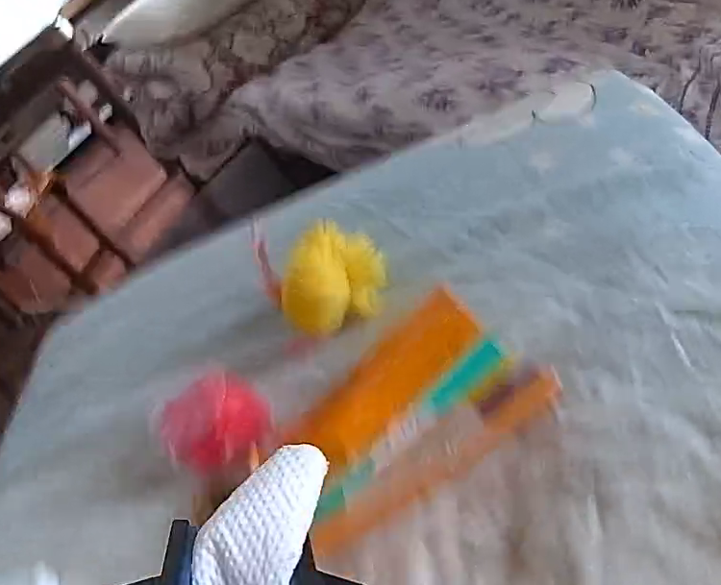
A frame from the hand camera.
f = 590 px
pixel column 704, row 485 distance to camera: 0.15 metres
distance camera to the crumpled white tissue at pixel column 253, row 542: 0.10 metres
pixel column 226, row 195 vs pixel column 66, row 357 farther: pixel column 226, row 195
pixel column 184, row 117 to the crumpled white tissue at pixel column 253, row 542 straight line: 1.33 metres
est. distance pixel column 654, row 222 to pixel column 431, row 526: 0.15 metres
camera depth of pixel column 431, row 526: 0.18 metres
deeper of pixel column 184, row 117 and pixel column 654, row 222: pixel column 184, row 117
